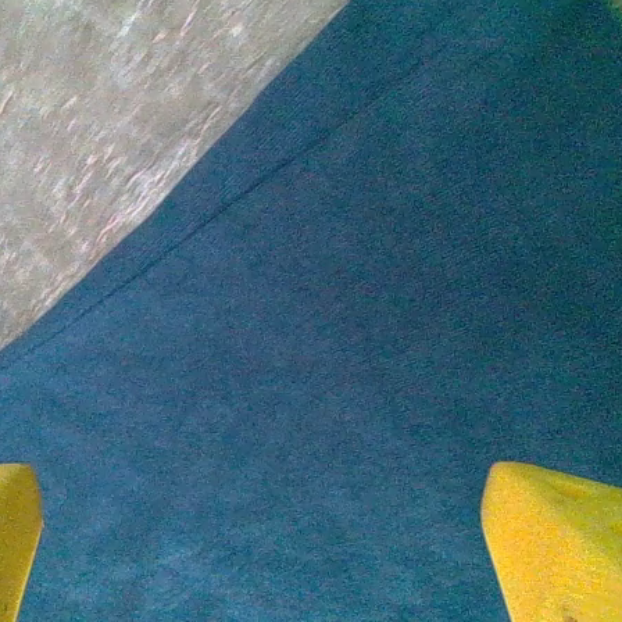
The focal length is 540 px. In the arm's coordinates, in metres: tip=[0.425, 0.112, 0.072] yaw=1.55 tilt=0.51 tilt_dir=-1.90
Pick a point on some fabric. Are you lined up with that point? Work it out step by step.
Fabric: pixel (417, 278)
Where the gripper would land: (354, 371)
Error right in the image ≈ 0.013 m
Error up in the image ≈ 0.026 m
Image right, in the arm's axes = (cos(yaw), sin(yaw)) = (cos(1.55), sin(1.55)) = (0.021, 1.000)
Image up, in the arm's axes = (-sin(yaw), cos(yaw)) = (-1.000, 0.021)
Move = error right * image right + error up * image up = 0.013 * (0.021, 1.000) + 0.026 * (-1.000, 0.021) = (-0.026, 0.014) m
New position = tip + move = (0.425, 0.112) + (-0.026, 0.014) = (0.399, 0.126) m
Distance to move = sqrt((-0.026)^2 + 0.014^2) = 0.030 m
Lined up (within 0.02 m)? 0.030 >= 0.02, so no
